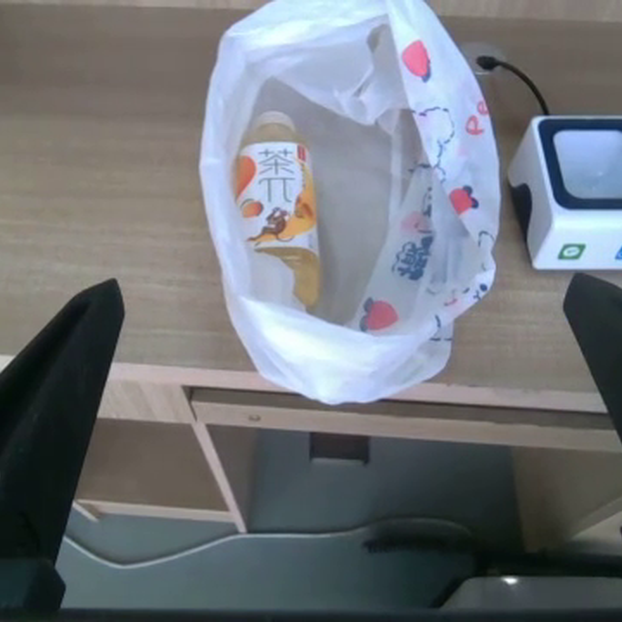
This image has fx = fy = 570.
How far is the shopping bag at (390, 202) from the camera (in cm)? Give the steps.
True size ~ 21.2 cm
Edges: (204, 202), (500, 202)
Apparent size = 500 - 204 = 296 px
Distance from the camera = focal length * true size / apparent size = 570 * 21.2 / 296 = 40.8 cm
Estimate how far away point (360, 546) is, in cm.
102.8
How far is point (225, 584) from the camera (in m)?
0.996
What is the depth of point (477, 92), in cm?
43.8
